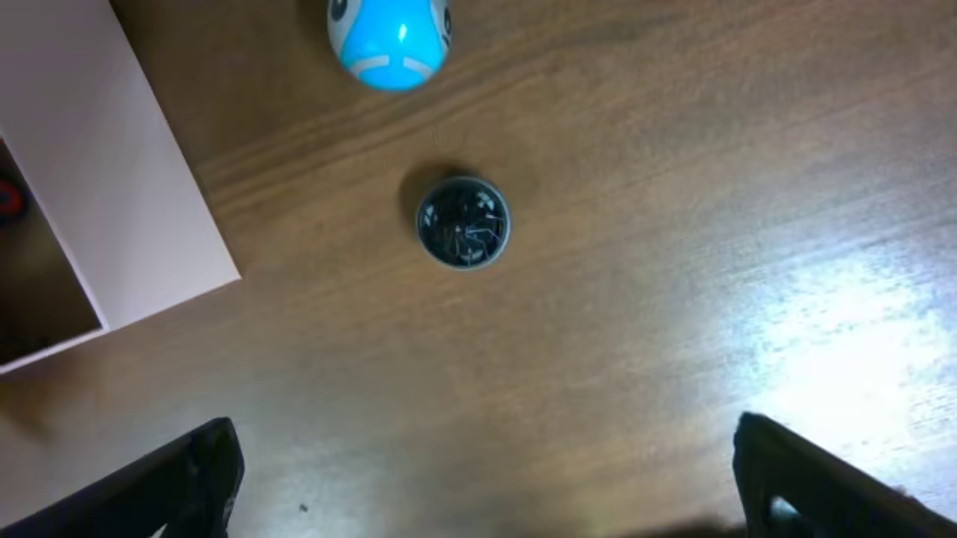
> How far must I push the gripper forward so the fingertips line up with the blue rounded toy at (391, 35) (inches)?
6.7 inches
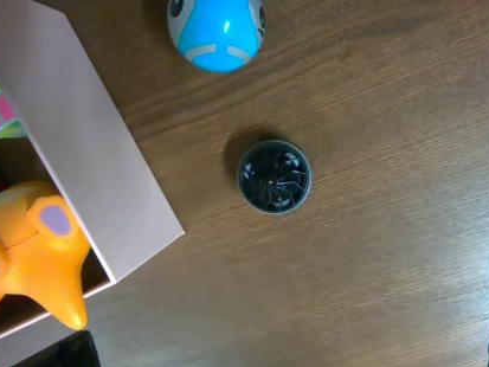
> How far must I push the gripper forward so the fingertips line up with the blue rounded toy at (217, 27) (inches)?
6.7 inches
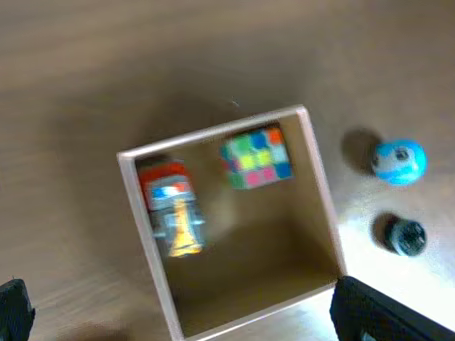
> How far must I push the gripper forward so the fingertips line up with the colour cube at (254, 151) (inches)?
10.5 inches
